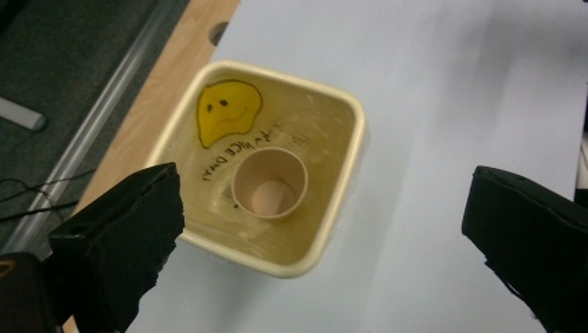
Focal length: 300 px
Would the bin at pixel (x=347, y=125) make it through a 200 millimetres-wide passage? yes
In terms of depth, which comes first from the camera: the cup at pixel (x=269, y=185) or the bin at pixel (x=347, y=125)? the bin
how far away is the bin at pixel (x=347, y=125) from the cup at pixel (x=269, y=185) 15.0 centimetres
